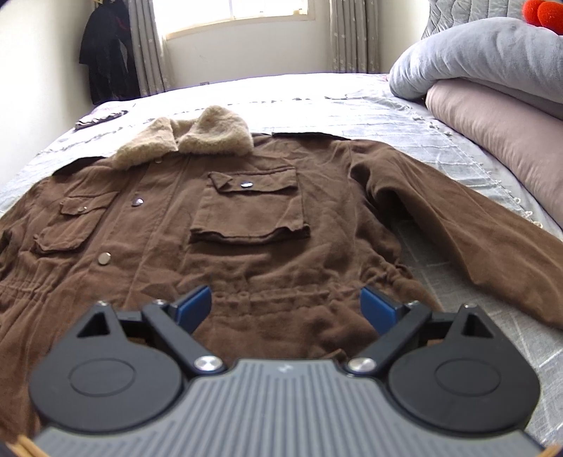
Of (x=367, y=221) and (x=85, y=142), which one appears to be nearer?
(x=367, y=221)

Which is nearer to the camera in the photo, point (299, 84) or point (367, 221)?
point (367, 221)

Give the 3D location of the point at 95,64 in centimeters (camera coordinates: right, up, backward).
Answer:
(-159.1, 138.4, -143.2)

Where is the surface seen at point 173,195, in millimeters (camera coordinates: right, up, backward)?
(-147, 44, -324)

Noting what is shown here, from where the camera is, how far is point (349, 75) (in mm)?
1199

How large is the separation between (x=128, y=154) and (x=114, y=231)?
18.0cm

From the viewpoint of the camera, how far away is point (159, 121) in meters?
0.469

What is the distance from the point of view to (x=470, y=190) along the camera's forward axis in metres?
0.299

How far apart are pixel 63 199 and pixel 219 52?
218.4 cm

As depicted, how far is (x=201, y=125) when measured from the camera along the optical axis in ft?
1.426

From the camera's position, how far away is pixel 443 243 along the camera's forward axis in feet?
0.675

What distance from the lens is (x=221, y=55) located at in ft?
6.300

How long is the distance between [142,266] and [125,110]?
1159 mm

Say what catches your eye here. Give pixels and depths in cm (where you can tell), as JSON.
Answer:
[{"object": "dark coat", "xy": [106, 52], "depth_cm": 141.1}, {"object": "grey quilted bedspread", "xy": [352, 94], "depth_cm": 79.9}, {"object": "grey curtain", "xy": [147, 45], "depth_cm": 161.6}, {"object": "grey blanket", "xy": [486, 52]}, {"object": "folded pink blanket", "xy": [499, 140], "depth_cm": 35.5}, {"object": "brown jacket", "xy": [246, 253], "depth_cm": 22.6}]

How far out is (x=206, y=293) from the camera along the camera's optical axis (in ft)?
0.388

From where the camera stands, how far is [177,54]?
1838 millimetres

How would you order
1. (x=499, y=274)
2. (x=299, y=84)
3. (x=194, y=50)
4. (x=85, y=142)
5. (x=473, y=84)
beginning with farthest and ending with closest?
(x=194, y=50) > (x=299, y=84) > (x=85, y=142) > (x=473, y=84) > (x=499, y=274)

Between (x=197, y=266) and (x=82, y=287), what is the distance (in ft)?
0.426
